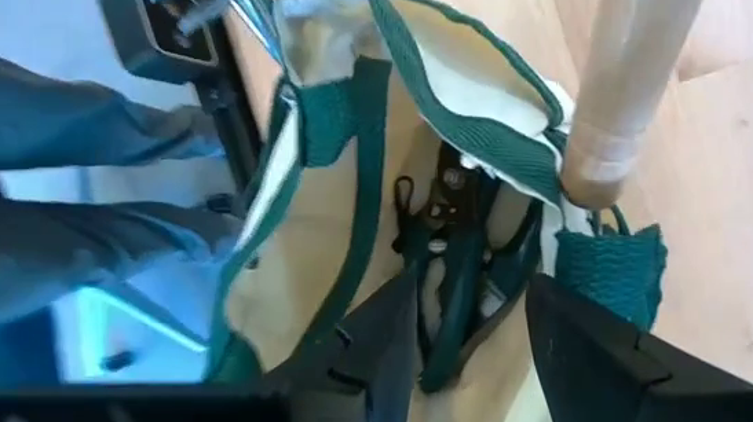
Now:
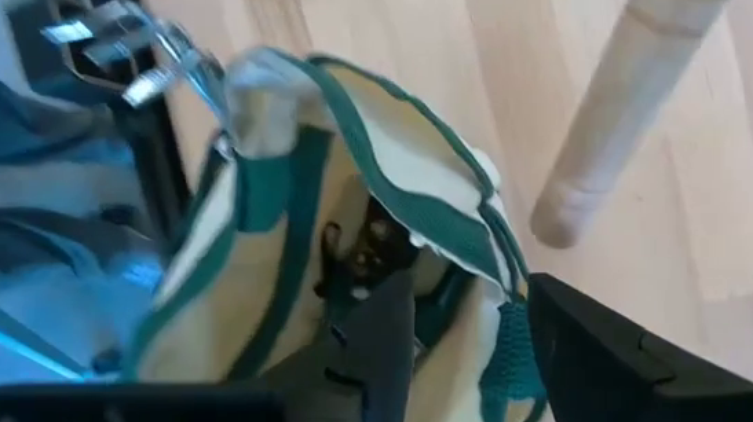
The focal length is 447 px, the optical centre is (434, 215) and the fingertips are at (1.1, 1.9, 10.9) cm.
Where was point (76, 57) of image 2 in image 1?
[158, 32]
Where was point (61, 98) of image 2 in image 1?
[151, 79]
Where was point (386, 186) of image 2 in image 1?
[440, 111]
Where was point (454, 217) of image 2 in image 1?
[516, 140]
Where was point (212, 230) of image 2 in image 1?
[282, 171]
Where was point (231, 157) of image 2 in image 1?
[293, 98]
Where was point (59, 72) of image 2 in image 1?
[146, 50]
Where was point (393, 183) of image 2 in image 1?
[447, 108]
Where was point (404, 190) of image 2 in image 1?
[459, 114]
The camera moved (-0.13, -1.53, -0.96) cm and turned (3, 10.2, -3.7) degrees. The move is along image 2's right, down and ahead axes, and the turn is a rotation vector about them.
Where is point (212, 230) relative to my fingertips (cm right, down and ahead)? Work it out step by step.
Match in image 1: (282, 171)
Lens distortion: small
Corrected for the turn = (282, 171) rotated by (-3, -10.2, 3.7) degrees = (190, 179)
Shift in y = 179 − 230 = -51 px
Pixels from centre = 179 − 215 = -36 px
Depth = (focal length × move down − pixels from centre × move ahead) ÷ shift = (447 × (-1.53) − (-36) × (-0.96)) ÷ (-51) = (-683.91 − 34.56) ÷ (-51) = -718.47 ÷ (-51) = 14.1 cm
Right of the camera = (x − centre x) × depth ÷ focal length = (212 − 434) × 14.1 ÷ 447 = -7.0 cm
Down from the camera = (y − centre y) × depth ÷ focal length = (230 − 215) × 14.1 ÷ 447 = 0.5 cm
Offset = (right, down, depth) − fingertips = (-7.0, 0.5, 14.1) − (1.1, 1.9, 10.9) = (-8.1, -1.4, 3.2) cm
Between the fingers? no
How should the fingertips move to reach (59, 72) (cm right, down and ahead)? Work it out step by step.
Match in image 1: (146, 50)
Lens distortion: small
Corrected for the turn = (146, 50) rotated by (-3, -10.2, 3.7) degrees = (38, 31)
Shift in y = 31 − 72 = -41 px
Pixels from centre = 31 − 215 = -184 px
Depth = (focal length × move down − pixels from centre × move ahead) ÷ shift = (447 × (-1.53) − (-184) × (-0.96)) ÷ (-41) = (-683.91 − 176.64) ÷ (-41) = -860.55 ÷ (-41) = 21.0 cm
Right of the camera ≈ -17.8 cm
Down from the camera ≈ -6.8 cm
Offset = (right, down, depth) − fingertips = (-17.8, -6.8, 21.0) − (1.1, 1.9, 10.9) = (-18.9, -8.7, 10.1) cm
Between the fingers? no
